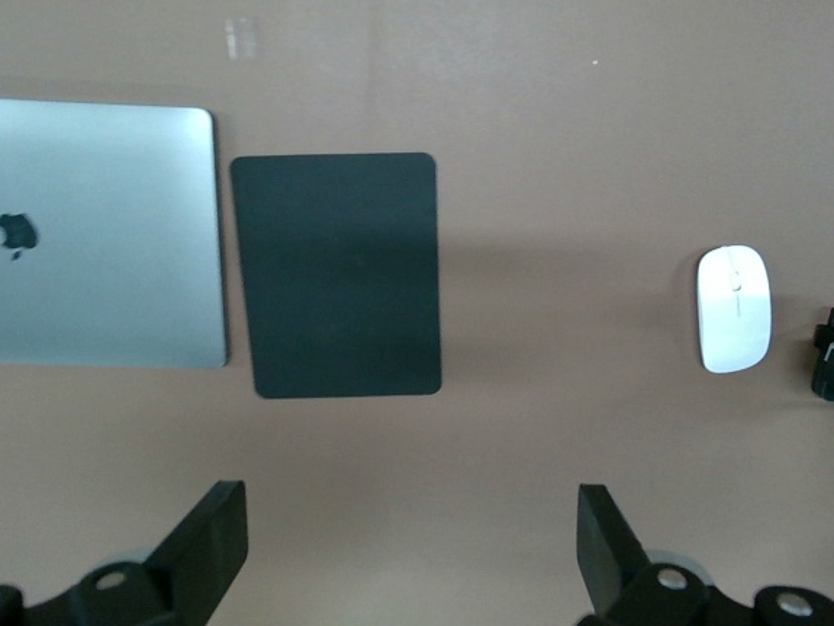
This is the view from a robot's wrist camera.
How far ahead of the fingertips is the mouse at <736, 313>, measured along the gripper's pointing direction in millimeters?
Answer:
302 mm.
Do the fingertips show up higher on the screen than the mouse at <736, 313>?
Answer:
No.
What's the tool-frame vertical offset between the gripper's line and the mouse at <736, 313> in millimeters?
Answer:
12 mm up.
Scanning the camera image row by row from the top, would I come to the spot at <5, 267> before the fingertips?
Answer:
Yes.
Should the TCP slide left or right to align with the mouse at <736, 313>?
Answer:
Right.
